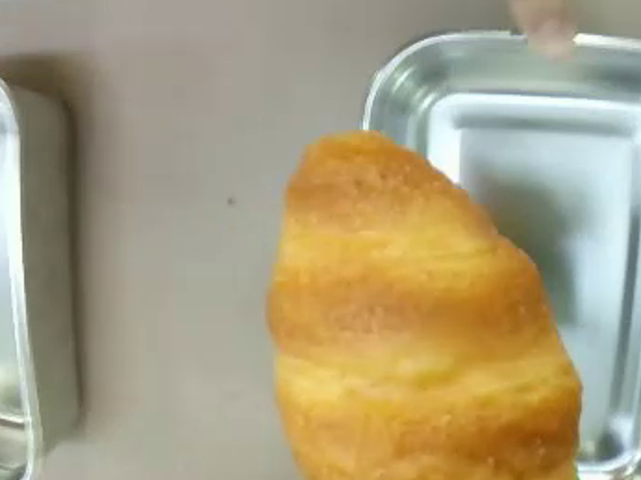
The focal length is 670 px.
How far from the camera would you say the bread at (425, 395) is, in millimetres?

Depth: 94 mm.

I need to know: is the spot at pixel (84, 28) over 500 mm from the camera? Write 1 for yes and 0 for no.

0

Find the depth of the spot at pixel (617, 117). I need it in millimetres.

Maybe 241 mm.

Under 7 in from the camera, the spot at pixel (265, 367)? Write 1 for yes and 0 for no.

0

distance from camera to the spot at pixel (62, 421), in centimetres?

28.8 cm, roughly.

